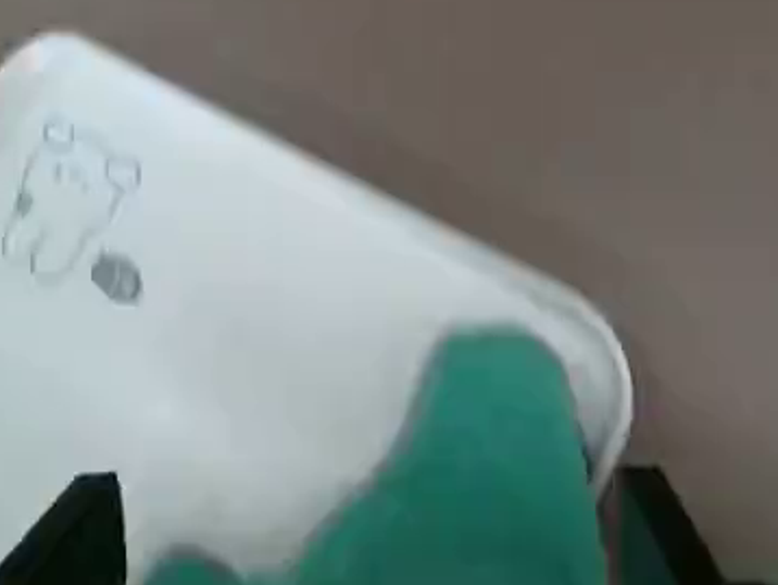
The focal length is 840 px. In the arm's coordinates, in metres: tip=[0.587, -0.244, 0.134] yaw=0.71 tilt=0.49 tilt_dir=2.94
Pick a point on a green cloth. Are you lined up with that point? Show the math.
Green cloth: at (453, 583)
Spot straight below the gripper: (509, 448)
Gap right in the image ≈ -0.016 m
Gap up in the image ≈ -0.037 m
Image right, in the arm's axes = (cos(yaw), sin(yaw)) = (cos(0.71), sin(0.71)) = (0.758, 0.652)
Image up, in the arm's axes = (-sin(yaw), cos(yaw)) = (-0.652, 0.758)
Move = gap right · image right + gap up · image up = -0.016 · (0.758, 0.652) + (-0.037) · (-0.652, 0.758) = (0.012, -0.038) m
Target = tip + move = (0.587, -0.244) + (0.012, -0.038) = (0.599, -0.282) m
Distance to move = √(0.012² + (-0.038)²) = 0.040 m
Lined up (within 0.02 m)? 0.040 ≥ 0.02, so no
